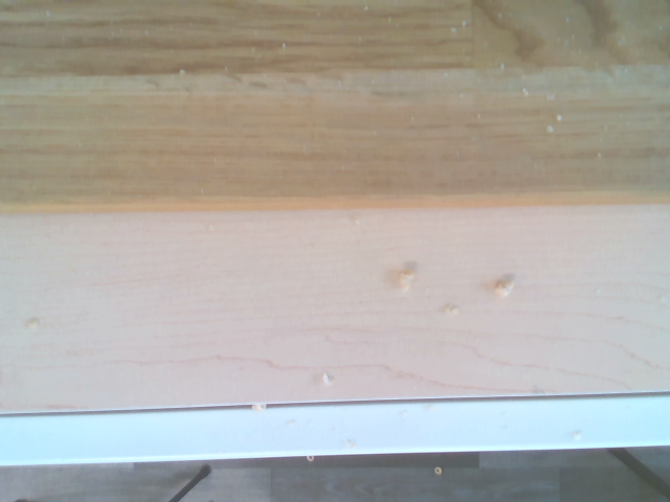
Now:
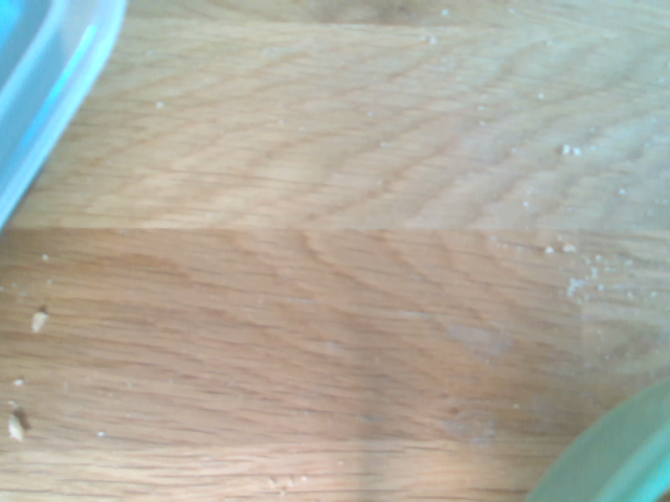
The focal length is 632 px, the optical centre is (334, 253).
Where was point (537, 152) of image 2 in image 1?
out of view
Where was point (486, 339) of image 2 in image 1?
out of view
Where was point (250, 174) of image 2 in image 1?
out of view
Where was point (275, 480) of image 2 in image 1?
out of view
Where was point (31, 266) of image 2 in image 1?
out of view
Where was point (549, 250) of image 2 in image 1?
out of view
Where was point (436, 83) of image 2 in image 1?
out of view
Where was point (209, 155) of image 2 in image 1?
out of view
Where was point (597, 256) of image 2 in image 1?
out of view
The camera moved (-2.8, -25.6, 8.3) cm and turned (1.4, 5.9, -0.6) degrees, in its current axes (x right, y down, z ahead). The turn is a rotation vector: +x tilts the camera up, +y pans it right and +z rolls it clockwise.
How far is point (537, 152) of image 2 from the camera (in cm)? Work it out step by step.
Same point in image 1: out of view, so can't triangulate
Depth ≈ 16.0 cm
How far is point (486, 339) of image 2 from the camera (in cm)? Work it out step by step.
Same point in image 1: out of view, so can't triangulate
Depth ≈ 15.6 cm
